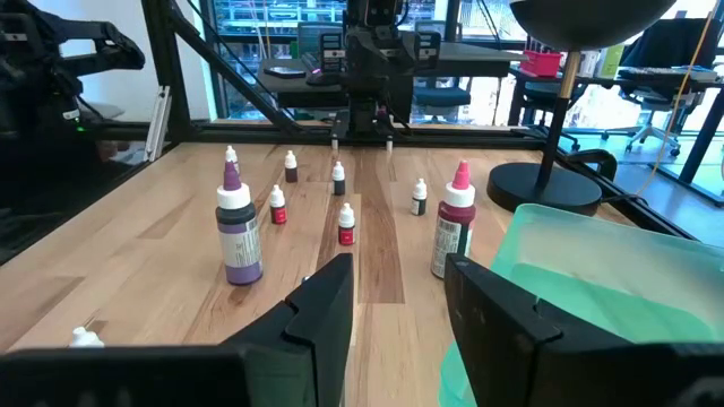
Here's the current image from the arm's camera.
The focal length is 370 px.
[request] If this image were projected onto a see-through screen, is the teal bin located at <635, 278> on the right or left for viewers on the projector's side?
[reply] right
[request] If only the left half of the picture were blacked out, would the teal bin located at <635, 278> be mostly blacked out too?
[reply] no
